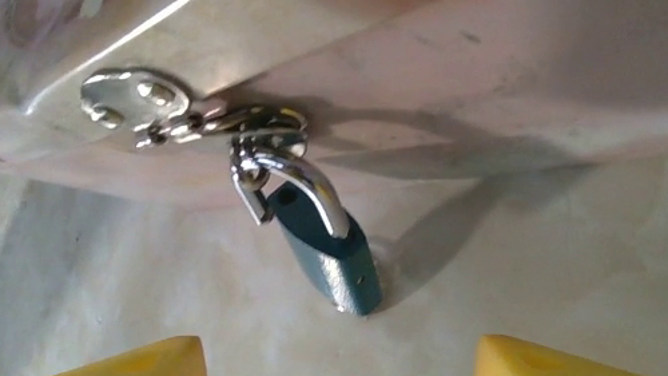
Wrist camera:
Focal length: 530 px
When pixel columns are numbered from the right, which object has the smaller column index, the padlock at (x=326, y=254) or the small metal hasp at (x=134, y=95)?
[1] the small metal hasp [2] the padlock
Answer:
[2]
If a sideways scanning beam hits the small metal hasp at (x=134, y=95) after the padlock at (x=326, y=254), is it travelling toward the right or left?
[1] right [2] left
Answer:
[2]
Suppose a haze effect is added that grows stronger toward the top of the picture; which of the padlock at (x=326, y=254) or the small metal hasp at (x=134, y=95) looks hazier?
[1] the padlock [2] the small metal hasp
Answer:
[2]
